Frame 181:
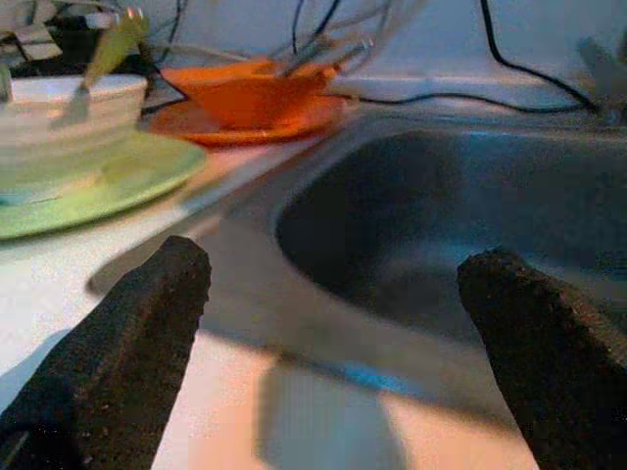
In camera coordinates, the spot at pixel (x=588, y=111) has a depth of 44.3 cm.
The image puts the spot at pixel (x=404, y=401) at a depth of 12.0 cm.
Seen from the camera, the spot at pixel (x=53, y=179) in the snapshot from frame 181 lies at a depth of 24.9 cm.
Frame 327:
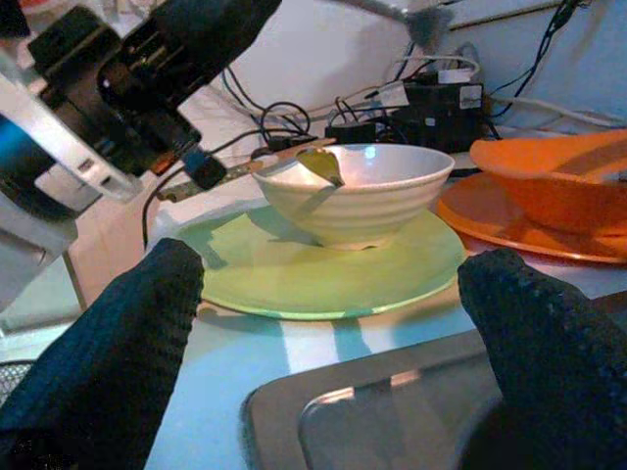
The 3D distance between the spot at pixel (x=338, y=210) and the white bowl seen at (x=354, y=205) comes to 1.3 cm.
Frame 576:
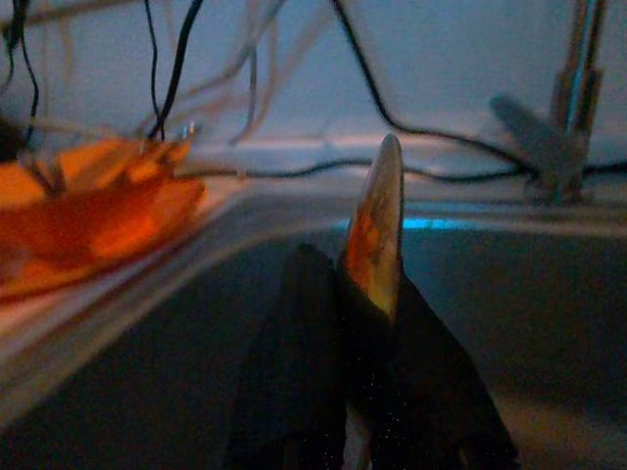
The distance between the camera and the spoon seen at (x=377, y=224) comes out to 7.7 cm.
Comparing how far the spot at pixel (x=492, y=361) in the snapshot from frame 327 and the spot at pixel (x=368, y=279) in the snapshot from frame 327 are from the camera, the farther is the spot at pixel (x=368, y=279) in the snapshot from frame 327.
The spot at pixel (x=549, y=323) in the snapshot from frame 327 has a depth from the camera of 7.0 cm.
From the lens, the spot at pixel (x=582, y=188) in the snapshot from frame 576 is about 28.8 cm away.
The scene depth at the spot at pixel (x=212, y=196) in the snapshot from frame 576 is 38.4 cm.
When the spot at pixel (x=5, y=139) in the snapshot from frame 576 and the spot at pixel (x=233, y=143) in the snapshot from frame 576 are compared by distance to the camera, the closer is the spot at pixel (x=233, y=143) in the snapshot from frame 576.
